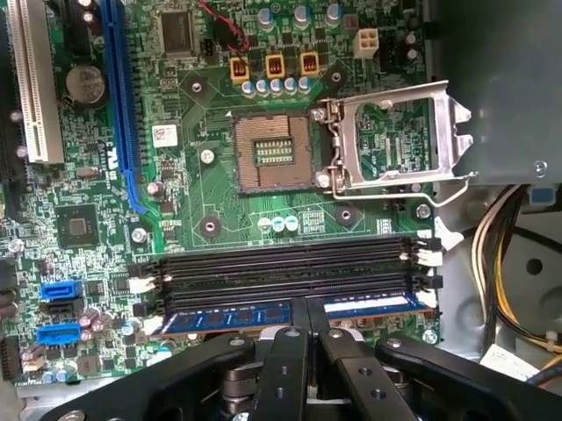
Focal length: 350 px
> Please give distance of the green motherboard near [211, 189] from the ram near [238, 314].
6.8 cm
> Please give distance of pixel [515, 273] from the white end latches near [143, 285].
21.3 cm
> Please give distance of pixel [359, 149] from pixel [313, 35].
6.6 cm
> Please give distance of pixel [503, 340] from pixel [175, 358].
20.1 cm
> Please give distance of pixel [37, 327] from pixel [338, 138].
19.5 cm
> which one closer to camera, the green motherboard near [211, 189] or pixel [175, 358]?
Pixel [175, 358]
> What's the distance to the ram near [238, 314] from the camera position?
17.9 cm
